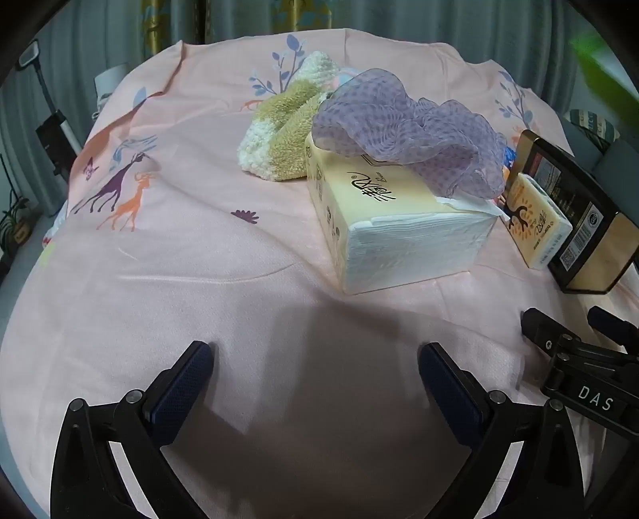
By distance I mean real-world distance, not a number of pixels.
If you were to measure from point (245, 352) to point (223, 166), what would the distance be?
197 millimetres

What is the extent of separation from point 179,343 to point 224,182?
0.502 ft

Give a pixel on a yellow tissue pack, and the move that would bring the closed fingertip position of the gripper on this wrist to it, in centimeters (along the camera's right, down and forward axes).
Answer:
(395, 227), offset (3.3, -5.4, -3.0)

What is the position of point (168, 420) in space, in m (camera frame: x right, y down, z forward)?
(-0.050, 0.050, 0.061)

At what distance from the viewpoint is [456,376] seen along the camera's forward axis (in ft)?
0.25

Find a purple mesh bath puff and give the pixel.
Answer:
(407, 132)

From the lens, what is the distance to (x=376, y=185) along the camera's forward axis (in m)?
0.11

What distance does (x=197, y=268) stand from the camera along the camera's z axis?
0.449 ft

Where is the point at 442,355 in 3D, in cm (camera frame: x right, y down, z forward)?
(5.2, 3.5, 8.9)

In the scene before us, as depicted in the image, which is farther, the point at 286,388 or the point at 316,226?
the point at 316,226

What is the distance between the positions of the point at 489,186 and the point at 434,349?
7.7 centimetres

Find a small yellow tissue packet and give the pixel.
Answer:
(535, 220)

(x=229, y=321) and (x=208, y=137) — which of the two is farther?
(x=208, y=137)

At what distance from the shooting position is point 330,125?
8.9 cm

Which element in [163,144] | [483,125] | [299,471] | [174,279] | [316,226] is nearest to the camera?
[299,471]

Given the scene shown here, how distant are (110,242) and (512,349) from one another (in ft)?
0.96

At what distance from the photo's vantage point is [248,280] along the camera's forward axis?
0.13 meters

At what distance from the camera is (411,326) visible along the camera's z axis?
115 mm

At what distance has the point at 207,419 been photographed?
8.5 cm

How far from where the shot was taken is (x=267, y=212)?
179mm
